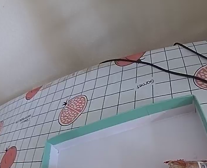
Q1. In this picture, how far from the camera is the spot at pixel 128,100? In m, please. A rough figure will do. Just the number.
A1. 0.29

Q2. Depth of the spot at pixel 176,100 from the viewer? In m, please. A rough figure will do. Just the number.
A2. 0.21

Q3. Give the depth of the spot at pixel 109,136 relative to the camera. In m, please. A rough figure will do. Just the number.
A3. 0.25

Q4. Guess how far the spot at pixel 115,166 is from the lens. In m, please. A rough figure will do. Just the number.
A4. 0.21

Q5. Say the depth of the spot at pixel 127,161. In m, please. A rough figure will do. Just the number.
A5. 0.21

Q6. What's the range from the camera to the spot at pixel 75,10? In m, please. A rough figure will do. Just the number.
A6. 0.42

